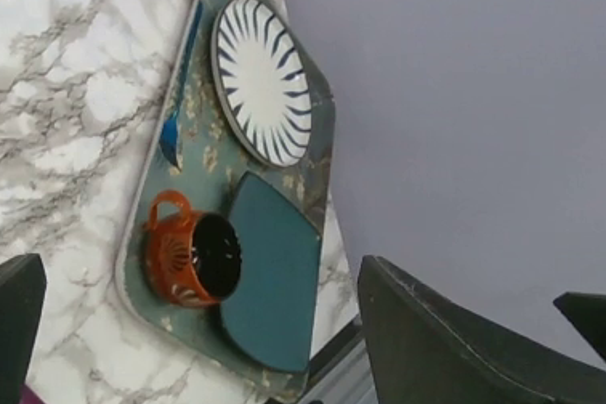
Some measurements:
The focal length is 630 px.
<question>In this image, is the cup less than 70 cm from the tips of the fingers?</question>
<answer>Yes.</answer>
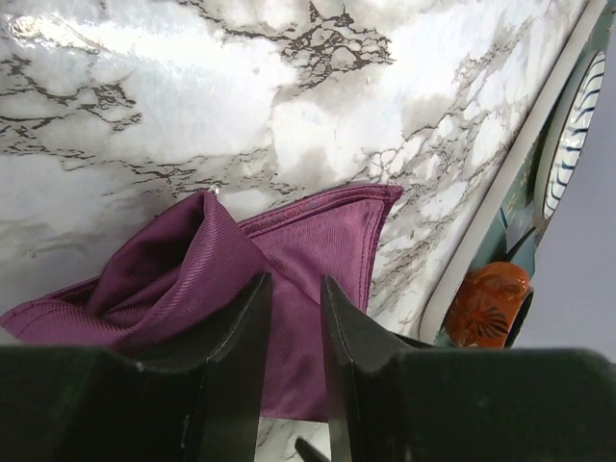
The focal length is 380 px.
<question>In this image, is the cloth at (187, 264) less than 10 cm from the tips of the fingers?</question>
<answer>Yes.</answer>
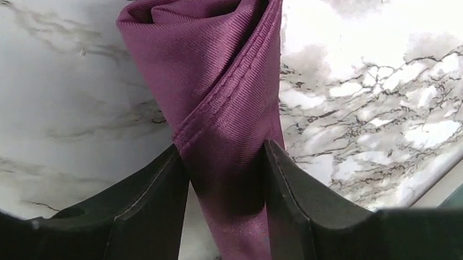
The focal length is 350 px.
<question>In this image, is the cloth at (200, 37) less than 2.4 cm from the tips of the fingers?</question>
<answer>No.</answer>
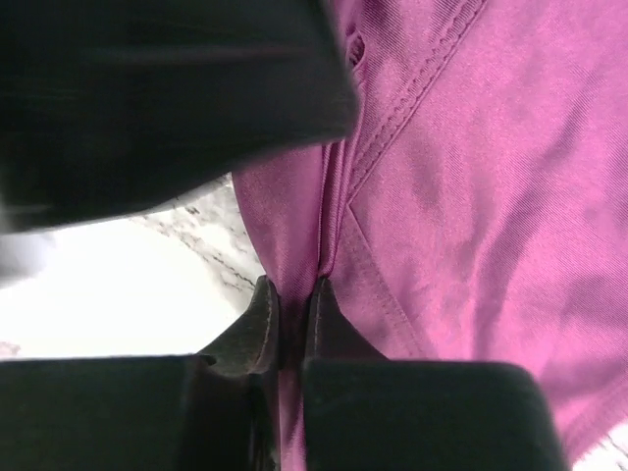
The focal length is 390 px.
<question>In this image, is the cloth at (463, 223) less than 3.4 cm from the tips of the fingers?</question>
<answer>No.</answer>
